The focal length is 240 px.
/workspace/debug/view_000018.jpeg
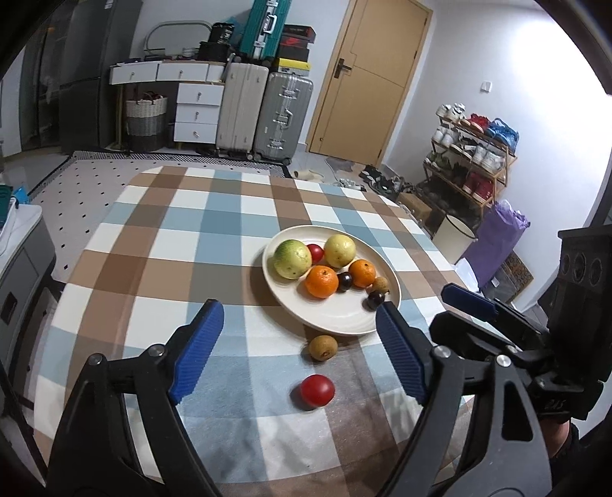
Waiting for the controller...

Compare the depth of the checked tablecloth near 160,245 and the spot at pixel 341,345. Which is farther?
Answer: checked tablecloth near 160,245
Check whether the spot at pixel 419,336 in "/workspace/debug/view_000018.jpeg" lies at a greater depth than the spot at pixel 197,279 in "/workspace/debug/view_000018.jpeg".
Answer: no
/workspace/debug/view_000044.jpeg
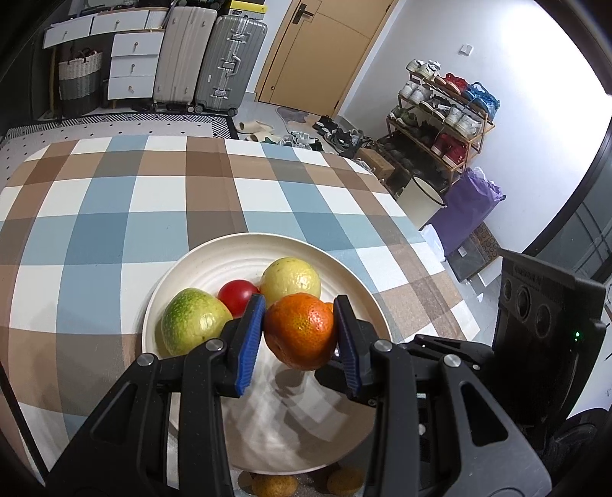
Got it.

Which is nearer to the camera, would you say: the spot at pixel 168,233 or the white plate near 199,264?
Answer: white plate near 199,264
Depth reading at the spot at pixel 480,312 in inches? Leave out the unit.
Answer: 44.4
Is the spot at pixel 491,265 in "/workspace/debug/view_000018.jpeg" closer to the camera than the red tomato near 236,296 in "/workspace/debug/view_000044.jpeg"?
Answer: no
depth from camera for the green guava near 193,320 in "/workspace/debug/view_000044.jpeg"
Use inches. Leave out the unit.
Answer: 4.6
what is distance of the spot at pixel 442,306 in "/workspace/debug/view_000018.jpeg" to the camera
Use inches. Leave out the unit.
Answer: 13.6
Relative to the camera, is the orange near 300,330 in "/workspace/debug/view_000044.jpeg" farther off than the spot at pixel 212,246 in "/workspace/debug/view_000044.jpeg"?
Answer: no
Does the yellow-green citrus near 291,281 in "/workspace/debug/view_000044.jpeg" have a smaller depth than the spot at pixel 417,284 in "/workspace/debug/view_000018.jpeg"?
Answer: yes
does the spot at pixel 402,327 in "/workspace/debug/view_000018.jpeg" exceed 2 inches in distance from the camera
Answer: yes
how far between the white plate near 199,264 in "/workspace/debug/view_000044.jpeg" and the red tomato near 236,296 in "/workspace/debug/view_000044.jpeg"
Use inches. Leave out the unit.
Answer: 1.7
